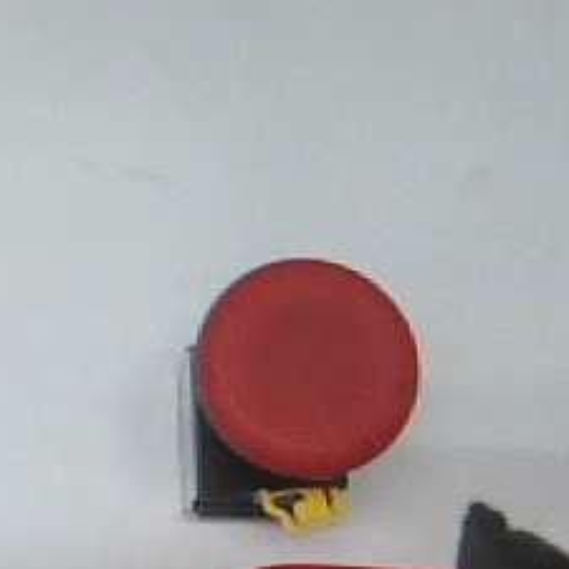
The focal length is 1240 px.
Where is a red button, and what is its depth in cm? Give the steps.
Location: (307, 352)
Endpoints: (198, 367), (418, 367)
Size in the image = 418 - 198 = 220 px
Real size ~ 3.8 cm
Depth = focal length * real size / size in the image = 1240 * 3.8 / 220 = 21.4 cm
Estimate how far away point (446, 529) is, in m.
0.278
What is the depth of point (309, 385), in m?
0.211
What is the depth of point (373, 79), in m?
0.313
